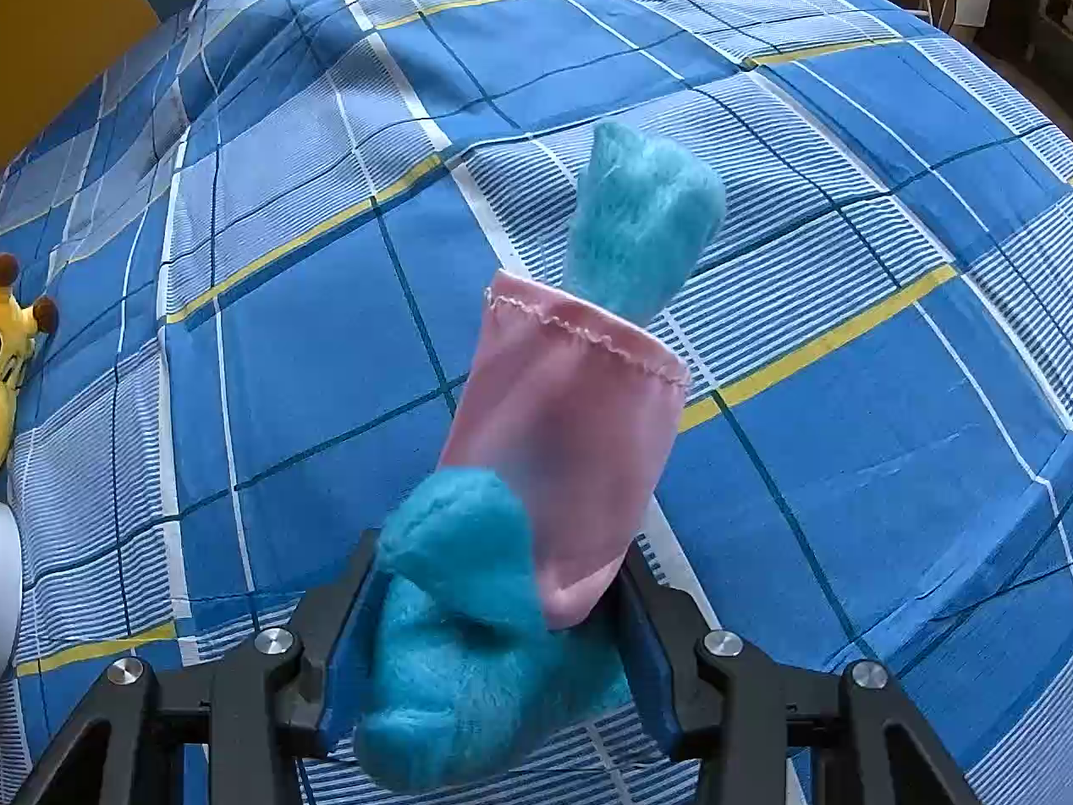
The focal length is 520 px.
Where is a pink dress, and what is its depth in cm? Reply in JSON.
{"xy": [572, 398], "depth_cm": 8.4}
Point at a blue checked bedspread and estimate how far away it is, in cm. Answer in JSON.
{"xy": [924, 329], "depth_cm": 14.2}
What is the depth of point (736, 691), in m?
0.06
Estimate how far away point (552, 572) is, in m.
0.09
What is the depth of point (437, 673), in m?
0.08
